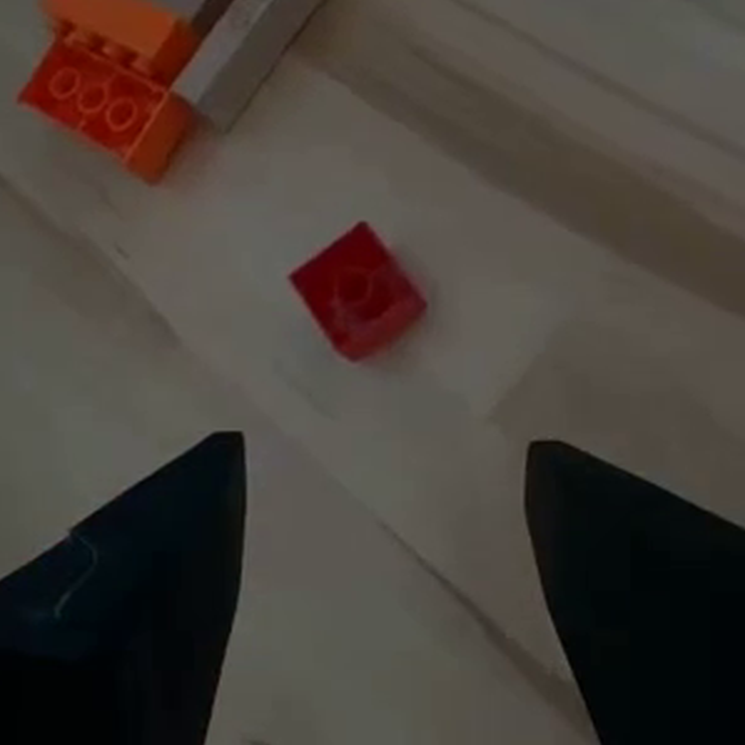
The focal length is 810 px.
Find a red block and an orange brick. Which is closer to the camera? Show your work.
Red block: at (357, 292), depth: about 26.0 cm
Orange brick: at (143, 31), depth: about 29.9 cm
Compare the depths: 26.0 < 29.9
Answer: red block
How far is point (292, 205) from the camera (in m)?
0.30
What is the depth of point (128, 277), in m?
0.31
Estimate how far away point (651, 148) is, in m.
0.26
